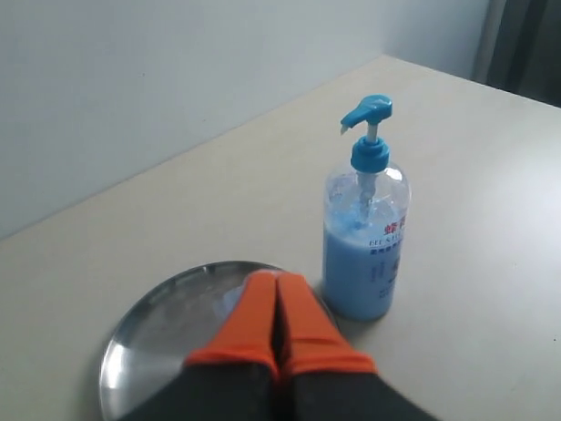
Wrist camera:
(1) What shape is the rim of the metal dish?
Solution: Round
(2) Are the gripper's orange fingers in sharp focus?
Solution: No, the orange fingers look blurry, especially toward the bottom of the photo.
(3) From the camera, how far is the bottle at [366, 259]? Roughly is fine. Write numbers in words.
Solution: Four hundred fifty-nine millimetres
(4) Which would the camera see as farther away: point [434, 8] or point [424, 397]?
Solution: Point [434, 8]
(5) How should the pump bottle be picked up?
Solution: Grip its body, keep it upright and avoid pressing the pump.
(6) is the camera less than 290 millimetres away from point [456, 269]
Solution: No
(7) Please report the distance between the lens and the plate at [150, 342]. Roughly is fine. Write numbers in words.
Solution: Five hundred six millimetres
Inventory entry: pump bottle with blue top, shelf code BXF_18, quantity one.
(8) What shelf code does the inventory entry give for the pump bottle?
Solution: The shelf code given for the pump bottle is BXF_18.
